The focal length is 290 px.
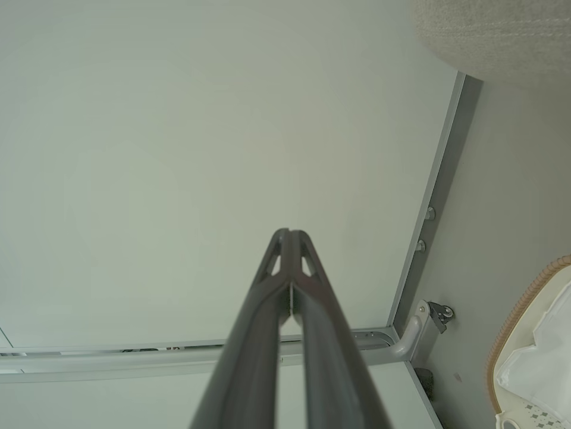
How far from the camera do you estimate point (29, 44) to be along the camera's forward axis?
49.2 cm

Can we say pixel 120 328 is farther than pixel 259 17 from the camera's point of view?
Yes

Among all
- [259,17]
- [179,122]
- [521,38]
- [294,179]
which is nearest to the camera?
[521,38]

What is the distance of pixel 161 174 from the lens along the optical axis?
0.636m

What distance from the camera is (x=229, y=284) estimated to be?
79.9cm

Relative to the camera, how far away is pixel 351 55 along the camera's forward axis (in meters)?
0.561

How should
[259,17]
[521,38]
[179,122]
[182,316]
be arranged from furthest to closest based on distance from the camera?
1. [182,316]
2. [179,122]
3. [259,17]
4. [521,38]

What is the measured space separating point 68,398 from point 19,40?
804 mm

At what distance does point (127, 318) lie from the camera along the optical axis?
32.44 inches

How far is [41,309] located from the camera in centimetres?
76.8

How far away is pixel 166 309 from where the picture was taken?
2.686ft

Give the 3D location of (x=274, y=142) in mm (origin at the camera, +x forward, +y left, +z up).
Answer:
(632, 24, 157)

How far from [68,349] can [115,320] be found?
20.2cm

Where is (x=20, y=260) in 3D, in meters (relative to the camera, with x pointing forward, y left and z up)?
(0.686, 0.654, -0.114)

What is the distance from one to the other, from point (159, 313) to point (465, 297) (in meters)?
0.806

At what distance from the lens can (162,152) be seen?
0.614 metres

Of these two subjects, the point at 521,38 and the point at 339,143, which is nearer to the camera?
the point at 521,38

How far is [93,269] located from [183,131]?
1.439ft

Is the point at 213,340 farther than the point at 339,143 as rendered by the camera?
Yes

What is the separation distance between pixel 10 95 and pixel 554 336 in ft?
3.226

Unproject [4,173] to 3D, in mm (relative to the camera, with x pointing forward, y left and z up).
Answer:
(586, 597, 88)

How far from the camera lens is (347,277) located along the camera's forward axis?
83.6cm

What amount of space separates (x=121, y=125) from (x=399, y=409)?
908 mm
